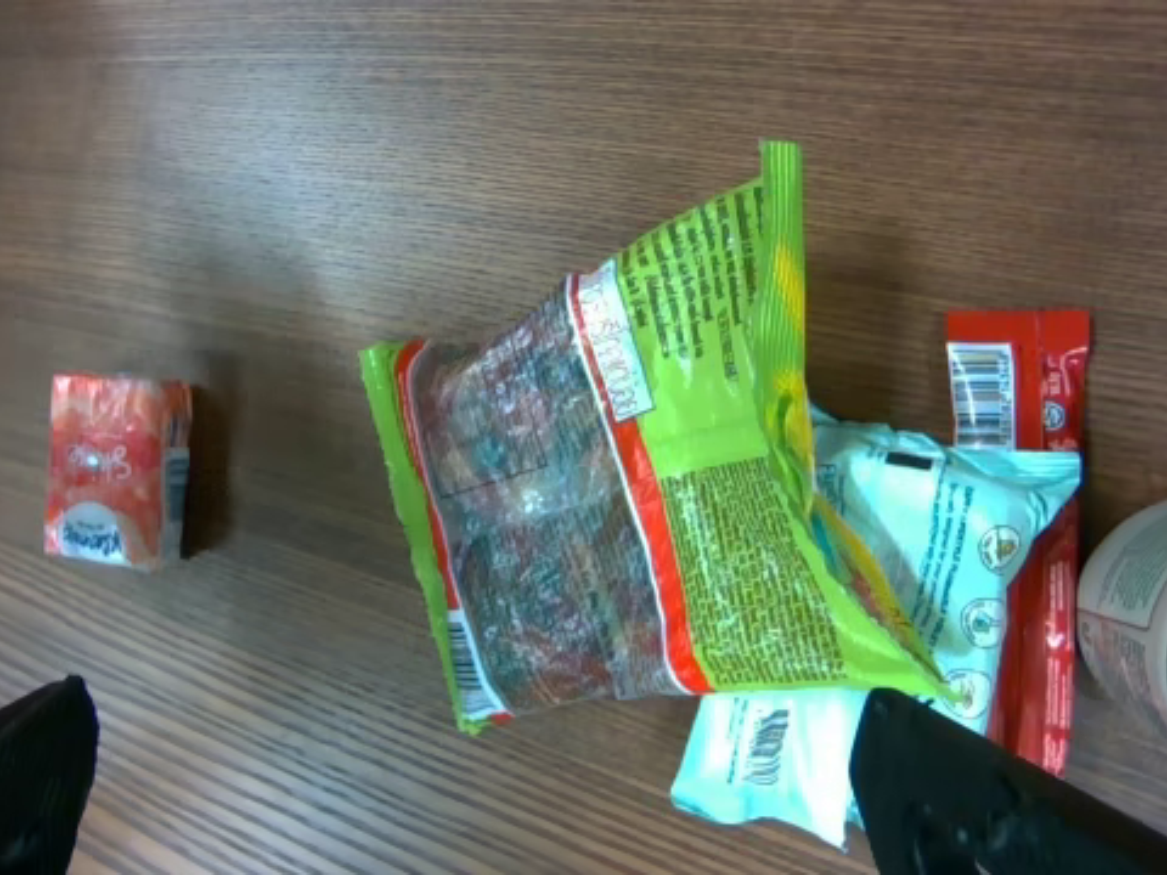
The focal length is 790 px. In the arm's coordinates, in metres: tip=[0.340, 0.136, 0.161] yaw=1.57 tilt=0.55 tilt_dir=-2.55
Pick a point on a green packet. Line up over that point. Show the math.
Green packet: at (640, 567)
Where the gripper would land: (632, 570)
Offset right in the image ≈ 0.002 m
Offset up in the image ≈ 0.001 m
Image right, in the arm's axes = (cos(yaw), sin(yaw)) = (cos(1.57), sin(1.57)) = (0.001, 1.000)
Image up, in the arm's axes = (-sin(yaw), cos(yaw)) = (-1.000, 0.001)
Move = offset right × image right + offset up × image up = 0.002 × (0.001, 1.000) + 0.001 × (-1.000, 0.001) = (-0.001, 0.002) m
Goal = tip + move = (0.340, 0.136) + (-0.001, 0.002) = (0.339, 0.138) m
Length of the move = √((-0.001)² + 0.002²) = 0.002 m
Already lined up (within 0.02 m)? 0.002 < 0.02, so yes
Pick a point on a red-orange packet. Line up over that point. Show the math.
Red-orange packet: at (117, 414)
Where the gripper would land: (632, 570)
Offset right in the image ≈ -0.195 m
Offset up in the image ≈ 0.047 m
Image right, in the arm's axes = (cos(yaw), sin(yaw)) = (cos(1.57), sin(1.57)) = (0.001, 1.000)
Image up, in the arm's axes = (-sin(yaw), cos(yaw)) = (-1.000, 0.001)
Move = offset right × image right + offset up × image up = -0.195 × (0.001, 1.000) + 0.047 × (-1.000, 0.001) = (-0.047, -0.195) m
Goal = tip + move = (0.340, 0.136) + (-0.047, -0.195) = (0.293, -0.059) m
Length of the move = √((-0.047)² + (-0.195)²) = 0.201 m
Already lined up (within 0.02 m)? 0.201 ≥ 0.02, so no
